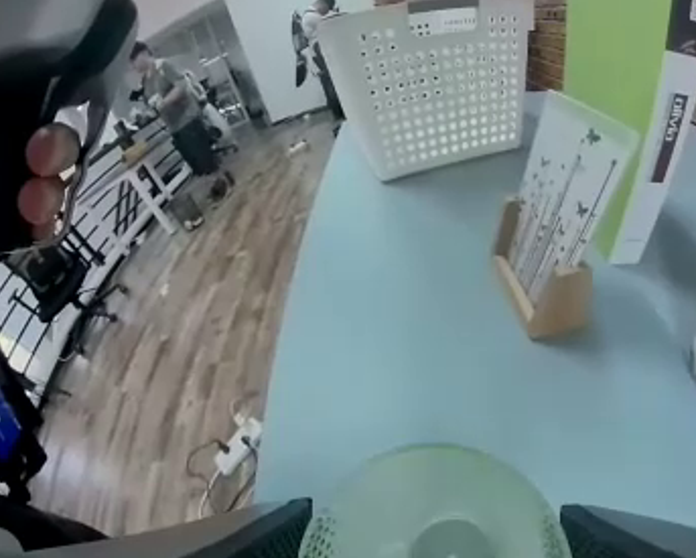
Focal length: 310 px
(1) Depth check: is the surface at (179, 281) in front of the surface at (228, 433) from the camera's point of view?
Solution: Nope.
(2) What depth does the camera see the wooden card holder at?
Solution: The camera is 0.161 m from the wooden card holder.
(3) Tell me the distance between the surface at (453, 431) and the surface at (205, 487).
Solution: Somewhere around 1.227 m.
